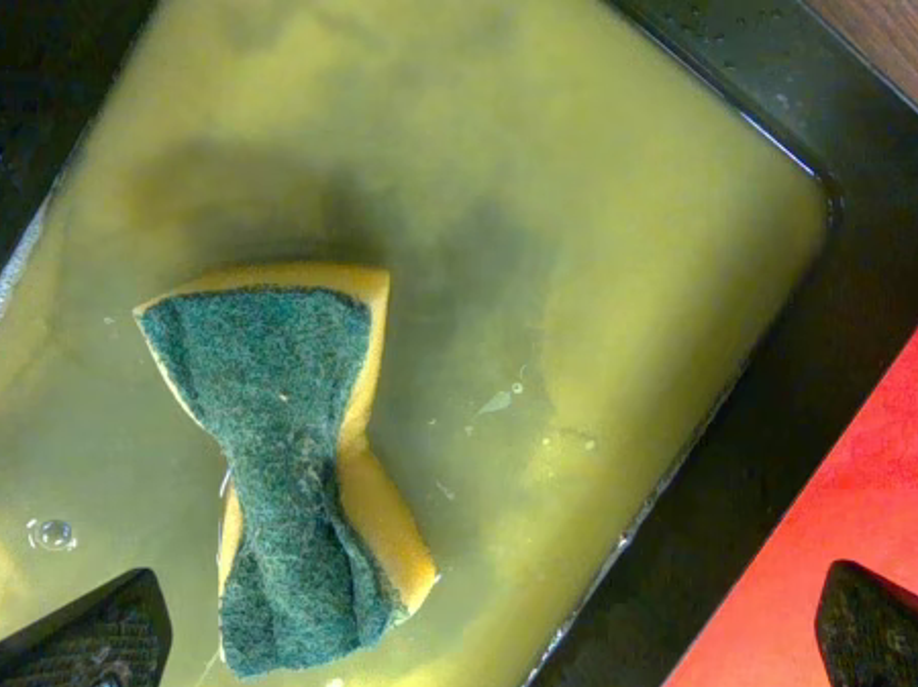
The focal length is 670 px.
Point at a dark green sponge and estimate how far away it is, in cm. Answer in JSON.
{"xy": [258, 347], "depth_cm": 13.9}
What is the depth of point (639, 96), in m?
0.171
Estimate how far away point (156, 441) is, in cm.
16.8
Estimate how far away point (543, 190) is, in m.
0.172
